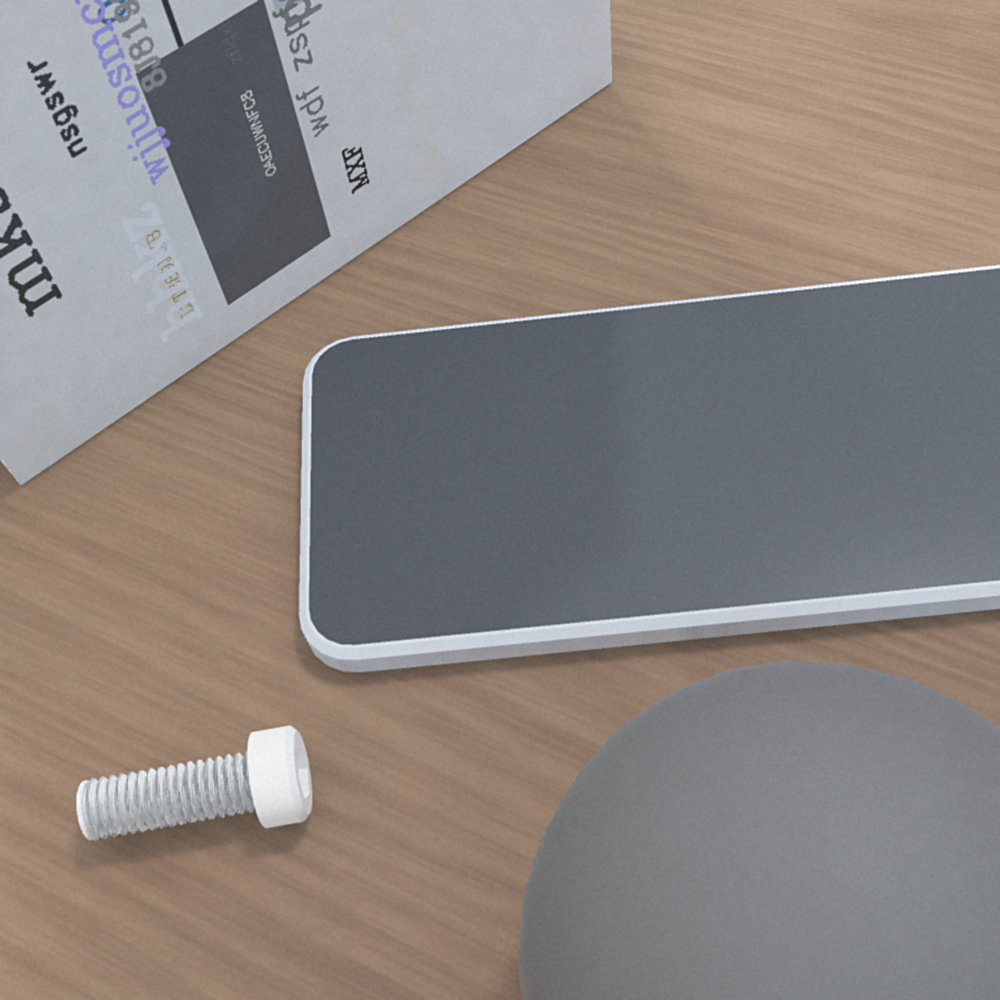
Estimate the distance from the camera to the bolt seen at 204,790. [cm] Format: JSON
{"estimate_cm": 21.8}
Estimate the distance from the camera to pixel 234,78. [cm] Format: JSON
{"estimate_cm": 23.9}
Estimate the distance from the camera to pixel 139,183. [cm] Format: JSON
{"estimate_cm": 23.9}
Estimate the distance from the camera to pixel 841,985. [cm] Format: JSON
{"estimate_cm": 13.5}
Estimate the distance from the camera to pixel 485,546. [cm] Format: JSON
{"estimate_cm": 24.0}
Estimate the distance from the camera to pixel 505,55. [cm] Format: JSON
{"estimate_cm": 28.2}
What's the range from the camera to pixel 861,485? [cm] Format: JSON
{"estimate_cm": 24.0}
